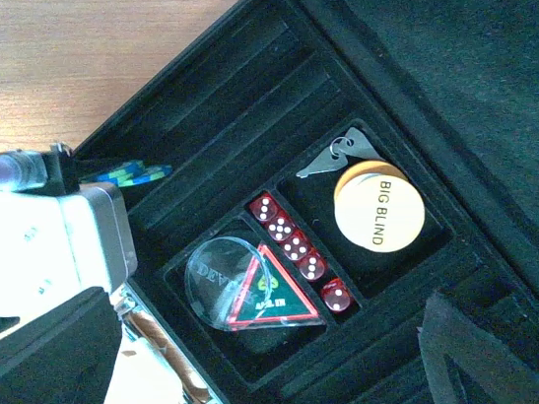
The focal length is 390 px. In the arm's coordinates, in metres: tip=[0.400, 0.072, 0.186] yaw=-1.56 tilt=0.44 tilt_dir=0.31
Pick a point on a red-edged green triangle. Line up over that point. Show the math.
Red-edged green triangle: pixel (288, 307)
Where the gripper would land: (301, 214)
Offset right in the picture ≈ -0.009 m
Offset up in the picture ≈ -0.064 m
Picture right, in the arm's axes = (cos(yaw), sin(yaw)) = (cos(-1.56), sin(-1.56)) = (0.011, -1.000)
Picture up, in the arm's axes = (-sin(yaw), cos(yaw)) = (1.000, 0.011)
Move = offset right · picture right + offset up · picture up = -0.009 · (0.011, -1.000) + (-0.064) · (1.000, 0.011) = (-0.064, 0.008) m
New position = tip + move = (0.400, 0.072) + (-0.064, 0.008) = (0.336, 0.080) m
Distance to move = √((-0.064)² + 0.008²) = 0.064 m
Lined up already (within 0.02 m)? 0.064 ≥ 0.02, so no
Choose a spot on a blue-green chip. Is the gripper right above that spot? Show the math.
Blue-green chip: pixel (155, 172)
Where the gripper would land: (301, 214)
Offset right in the picture ≈ -0.092 m
Offset up in the picture ≈ 0.027 m
Picture right, in the arm's axes = (cos(yaw), sin(yaw)) = (cos(-1.56), sin(-1.56)) = (0.011, -1.000)
Picture up, in the arm's axes = (-sin(yaw), cos(yaw)) = (1.000, 0.011)
Move = offset right · picture right + offset up · picture up = -0.092 · (0.011, -1.000) + 0.027 · (1.000, 0.011) = (0.026, 0.092) m
New position = tip + move = (0.400, 0.072) + (0.026, 0.092) = (0.426, 0.164) m
Distance to move = √(0.026² + 0.092²) = 0.096 m
Lined up (within 0.02 m)? 0.096 ≥ 0.02, so no
